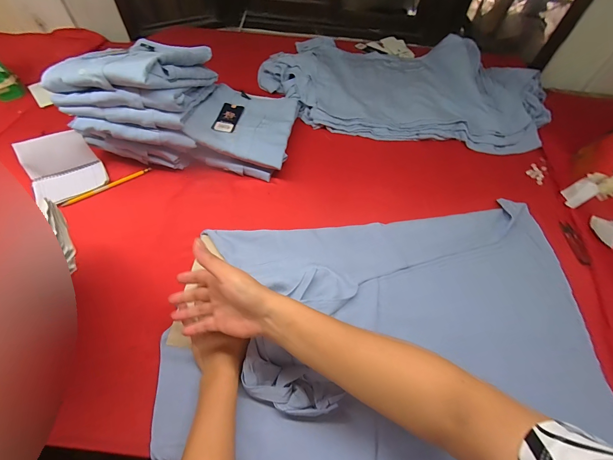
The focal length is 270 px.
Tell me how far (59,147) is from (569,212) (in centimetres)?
108.2

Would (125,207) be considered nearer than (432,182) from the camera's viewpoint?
Yes

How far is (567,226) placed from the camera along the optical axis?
0.561 meters

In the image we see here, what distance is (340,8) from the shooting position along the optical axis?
128.6 cm

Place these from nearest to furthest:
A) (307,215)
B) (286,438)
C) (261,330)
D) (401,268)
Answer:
(261,330) < (286,438) < (401,268) < (307,215)

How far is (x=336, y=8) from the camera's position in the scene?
1291 mm

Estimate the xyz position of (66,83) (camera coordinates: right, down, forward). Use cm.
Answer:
(-40.4, -24.6, 46.3)

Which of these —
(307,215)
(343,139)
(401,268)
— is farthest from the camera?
(343,139)

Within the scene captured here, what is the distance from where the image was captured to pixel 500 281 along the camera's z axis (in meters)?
0.510

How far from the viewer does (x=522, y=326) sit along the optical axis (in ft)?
1.557

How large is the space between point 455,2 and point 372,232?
114.0cm

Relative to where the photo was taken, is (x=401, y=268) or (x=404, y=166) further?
(x=404, y=166)

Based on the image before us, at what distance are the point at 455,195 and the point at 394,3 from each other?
1058 mm

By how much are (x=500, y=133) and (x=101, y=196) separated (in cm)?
92.8

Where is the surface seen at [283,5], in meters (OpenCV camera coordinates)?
(-0.098, -0.971, 1.191)

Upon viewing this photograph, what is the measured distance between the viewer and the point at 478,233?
54.9 cm

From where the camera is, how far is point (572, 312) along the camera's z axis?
47.1cm

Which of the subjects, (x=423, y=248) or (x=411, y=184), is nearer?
(x=423, y=248)

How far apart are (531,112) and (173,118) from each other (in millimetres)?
869

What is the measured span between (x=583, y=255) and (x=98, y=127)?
938mm

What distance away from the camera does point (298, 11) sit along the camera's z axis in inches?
47.53

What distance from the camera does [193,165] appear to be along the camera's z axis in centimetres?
63.3

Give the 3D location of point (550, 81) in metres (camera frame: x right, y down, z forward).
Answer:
(0.853, -0.517, 0.961)
